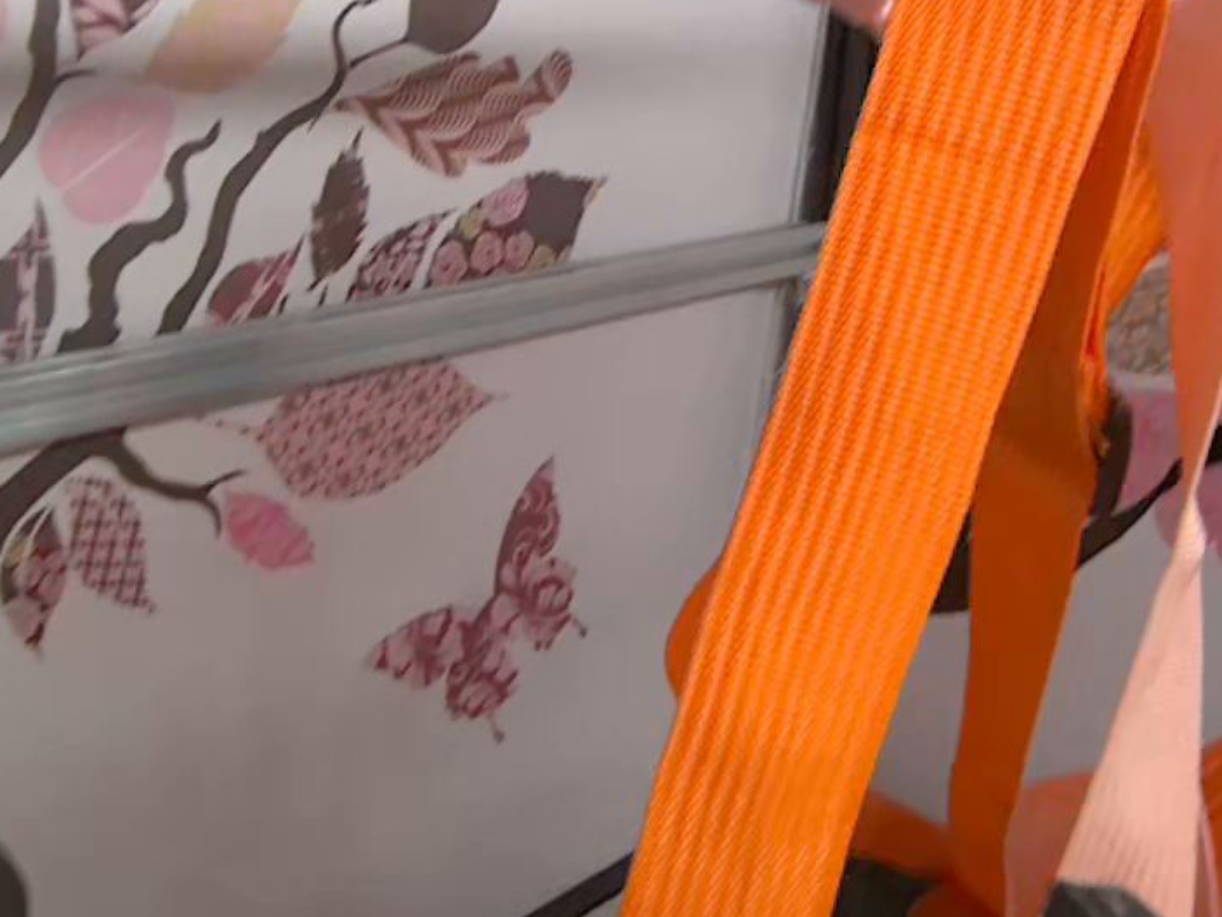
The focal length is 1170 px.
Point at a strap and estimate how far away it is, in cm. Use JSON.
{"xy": [1031, 16], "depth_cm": 20.0}
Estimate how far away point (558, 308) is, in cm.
72.7
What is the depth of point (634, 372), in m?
0.823
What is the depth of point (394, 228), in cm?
66.1
